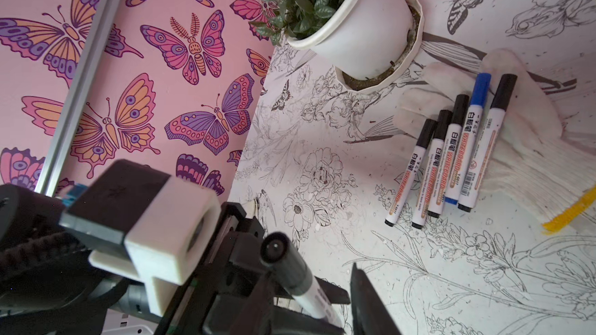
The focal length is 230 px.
To point right at the cap, I need to shift 0.9 cm left and 0.9 cm up.
For the fingers to line up with the white glove, the hand should shift 21.2 cm right.
Moving straight along its axis, the tool tip reaches the level of the white glove after 12.4 cm.
